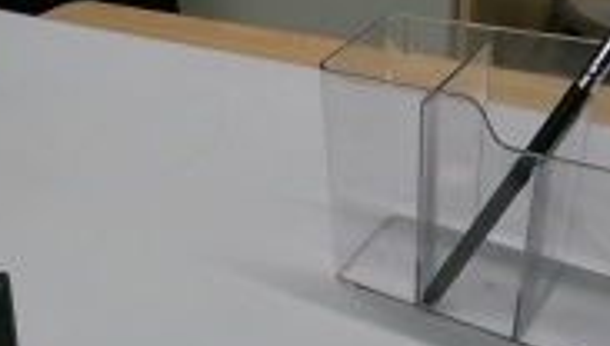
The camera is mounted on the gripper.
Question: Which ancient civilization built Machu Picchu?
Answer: The Inca built Machu Picchu, in the 15th century.

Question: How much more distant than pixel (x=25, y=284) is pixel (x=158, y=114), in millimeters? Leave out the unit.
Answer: 144

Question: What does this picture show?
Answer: It shows a transparent divided container on a white tabletop, with a long dark pen-like item resting diagonally in it and a strip of light wood behind.

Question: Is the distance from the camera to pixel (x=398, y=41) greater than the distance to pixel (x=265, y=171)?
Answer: nope

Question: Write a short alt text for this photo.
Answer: A clear plastic organizer with a dark, slim stick-like object leaning inside it on a white surface.

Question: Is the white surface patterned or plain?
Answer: It looks plain, with only soft shadows on it.

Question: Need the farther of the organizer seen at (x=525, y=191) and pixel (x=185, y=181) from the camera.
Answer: pixel (x=185, y=181)

